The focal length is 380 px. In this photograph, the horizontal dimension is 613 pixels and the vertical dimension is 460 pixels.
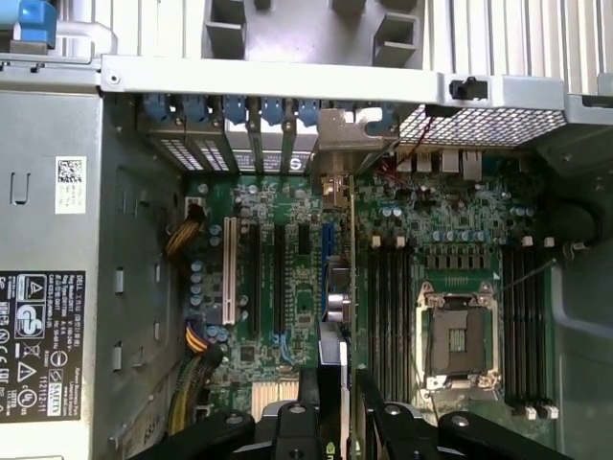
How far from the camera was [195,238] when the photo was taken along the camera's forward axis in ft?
1.030

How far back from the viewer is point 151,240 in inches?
9.52

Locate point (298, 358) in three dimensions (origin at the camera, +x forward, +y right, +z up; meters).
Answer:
(0.314, -0.006, -0.104)

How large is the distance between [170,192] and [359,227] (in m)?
0.157

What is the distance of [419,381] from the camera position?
32.1 cm

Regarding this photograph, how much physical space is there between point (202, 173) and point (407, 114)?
0.585 ft

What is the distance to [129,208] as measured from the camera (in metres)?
0.204

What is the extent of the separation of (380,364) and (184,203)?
0.209m

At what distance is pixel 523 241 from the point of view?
32.4cm

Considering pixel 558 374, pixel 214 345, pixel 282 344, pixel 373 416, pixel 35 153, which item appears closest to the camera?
pixel 373 416

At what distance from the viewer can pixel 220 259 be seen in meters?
0.314

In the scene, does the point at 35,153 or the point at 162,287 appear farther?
the point at 162,287

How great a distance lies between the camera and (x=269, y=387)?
0.306 meters

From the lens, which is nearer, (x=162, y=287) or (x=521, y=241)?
(x=162, y=287)

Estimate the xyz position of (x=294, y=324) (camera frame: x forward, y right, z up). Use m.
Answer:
(0.316, -0.009, -0.075)

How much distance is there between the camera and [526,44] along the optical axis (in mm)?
383

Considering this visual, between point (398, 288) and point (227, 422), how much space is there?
255 millimetres

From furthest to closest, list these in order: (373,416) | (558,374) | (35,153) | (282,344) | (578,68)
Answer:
(578,68) → (558,374) → (282,344) → (35,153) → (373,416)

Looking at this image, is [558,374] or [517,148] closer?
[517,148]

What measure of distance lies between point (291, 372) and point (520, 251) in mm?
228

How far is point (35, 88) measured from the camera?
16.4 centimetres

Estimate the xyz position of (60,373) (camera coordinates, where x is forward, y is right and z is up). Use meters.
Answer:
(0.161, -0.106, -0.060)

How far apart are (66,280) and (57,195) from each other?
0.037 meters
